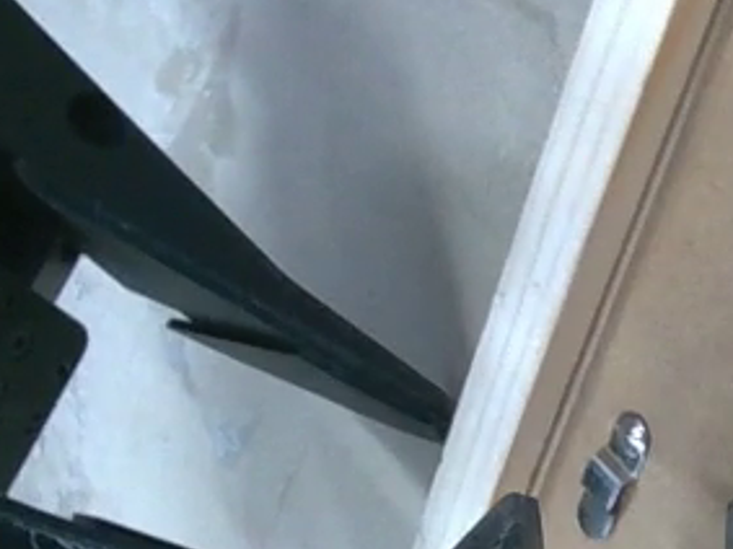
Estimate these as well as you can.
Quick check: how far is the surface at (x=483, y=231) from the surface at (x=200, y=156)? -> 11.9 centimeters
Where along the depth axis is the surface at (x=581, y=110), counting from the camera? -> 15.3 centimeters
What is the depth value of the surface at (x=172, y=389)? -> 34.1 centimeters
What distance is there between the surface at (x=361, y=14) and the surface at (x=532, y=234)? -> 8.9 centimeters
